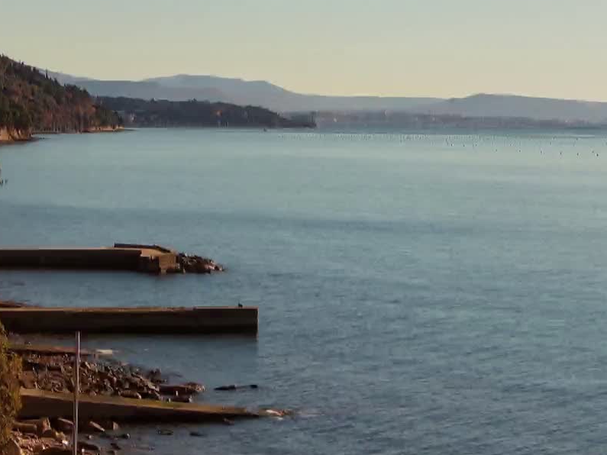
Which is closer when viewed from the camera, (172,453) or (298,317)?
(172,453)

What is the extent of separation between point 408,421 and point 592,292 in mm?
30180

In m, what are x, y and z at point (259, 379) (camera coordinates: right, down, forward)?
(-1.52, 5.30, 46.54)

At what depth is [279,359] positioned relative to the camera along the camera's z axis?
5012 cm

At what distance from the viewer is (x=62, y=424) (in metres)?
37.3

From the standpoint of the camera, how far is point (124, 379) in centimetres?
4437

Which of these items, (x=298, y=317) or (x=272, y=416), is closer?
(x=272, y=416)

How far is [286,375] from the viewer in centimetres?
4711

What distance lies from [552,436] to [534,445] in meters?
1.21

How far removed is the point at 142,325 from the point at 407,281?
21392 millimetres

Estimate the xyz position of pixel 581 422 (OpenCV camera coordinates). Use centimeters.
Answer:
(853, 599, 4061)

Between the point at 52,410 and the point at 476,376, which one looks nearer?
the point at 52,410

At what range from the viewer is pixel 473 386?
45.1 metres

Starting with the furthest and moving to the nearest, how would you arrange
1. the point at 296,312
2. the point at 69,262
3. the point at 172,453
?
the point at 69,262 → the point at 296,312 → the point at 172,453

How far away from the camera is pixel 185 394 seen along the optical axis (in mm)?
44021

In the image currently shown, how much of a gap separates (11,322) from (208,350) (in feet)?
27.1

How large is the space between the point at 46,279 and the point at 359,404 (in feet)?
106

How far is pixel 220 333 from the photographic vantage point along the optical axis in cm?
5473

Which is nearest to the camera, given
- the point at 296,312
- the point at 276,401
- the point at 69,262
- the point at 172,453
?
the point at 172,453

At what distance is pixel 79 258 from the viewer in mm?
75237

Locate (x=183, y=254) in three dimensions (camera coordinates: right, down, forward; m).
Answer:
(-7.11, 1.61, 79.20)

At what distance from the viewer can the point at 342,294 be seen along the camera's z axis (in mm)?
67100

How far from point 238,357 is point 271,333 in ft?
17.2
